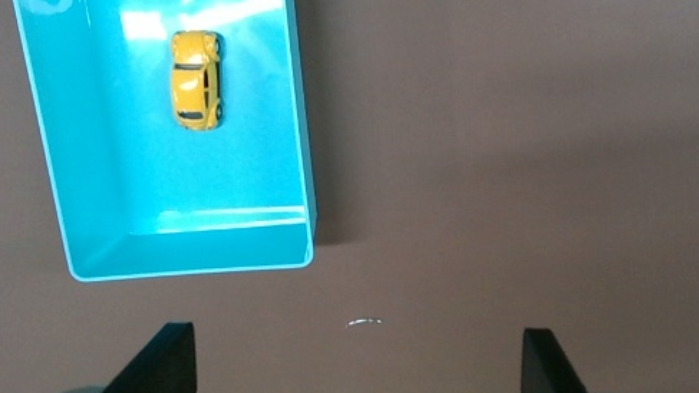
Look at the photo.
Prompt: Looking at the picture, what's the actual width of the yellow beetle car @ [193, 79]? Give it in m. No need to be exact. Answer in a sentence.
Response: Edge to edge, the yellow beetle car @ [193, 79] spans 0.05 m.

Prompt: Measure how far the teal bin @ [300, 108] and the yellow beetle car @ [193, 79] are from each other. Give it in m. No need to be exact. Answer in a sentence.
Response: The distance of the teal bin @ [300, 108] from the yellow beetle car @ [193, 79] is about 0.12 m.

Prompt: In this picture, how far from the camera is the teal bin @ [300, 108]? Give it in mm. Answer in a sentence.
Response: From the viewpoint of this photo, the teal bin @ [300, 108] is 549 mm away.

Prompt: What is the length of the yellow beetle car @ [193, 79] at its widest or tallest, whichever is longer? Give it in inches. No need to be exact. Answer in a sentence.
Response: Physically, the yellow beetle car @ [193, 79] is about 4 in in length.

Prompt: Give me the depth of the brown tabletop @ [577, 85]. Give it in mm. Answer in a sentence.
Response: The z-distance from the camera to the brown tabletop @ [577, 85] is 607 mm.

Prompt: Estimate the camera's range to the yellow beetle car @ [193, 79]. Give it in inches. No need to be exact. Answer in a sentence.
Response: The estimated depth of the yellow beetle car @ [193, 79] from the camera is 22 in.

